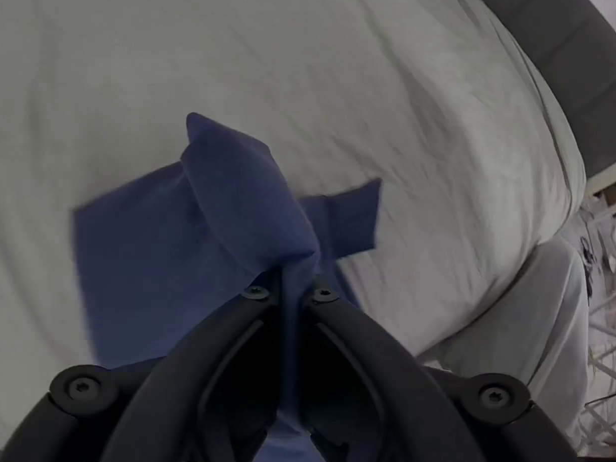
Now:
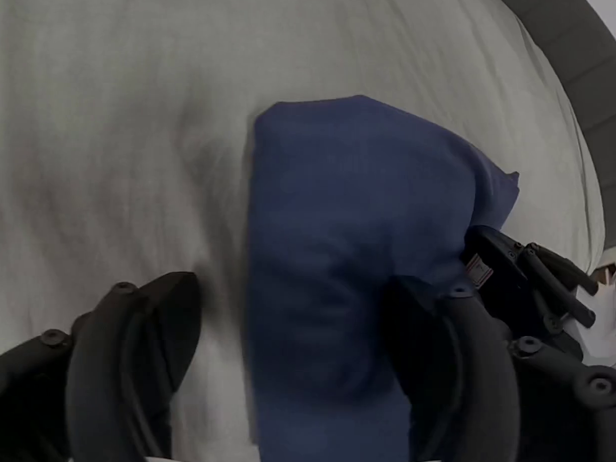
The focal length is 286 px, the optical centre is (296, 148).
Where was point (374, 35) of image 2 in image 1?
[221, 94]
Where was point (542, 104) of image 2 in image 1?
[476, 56]
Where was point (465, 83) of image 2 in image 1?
[342, 88]
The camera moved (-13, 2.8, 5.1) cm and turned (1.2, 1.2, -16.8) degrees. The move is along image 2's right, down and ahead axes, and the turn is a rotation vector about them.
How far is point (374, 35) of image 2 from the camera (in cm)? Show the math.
Match in image 1: (221, 94)
Lens distortion: too large to triangulate
Estimated depth ≈ 22.9 cm
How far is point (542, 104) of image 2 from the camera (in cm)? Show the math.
Match in image 1: (476, 56)
Lens distortion: too large to triangulate
Estimated depth ≈ 46.7 cm
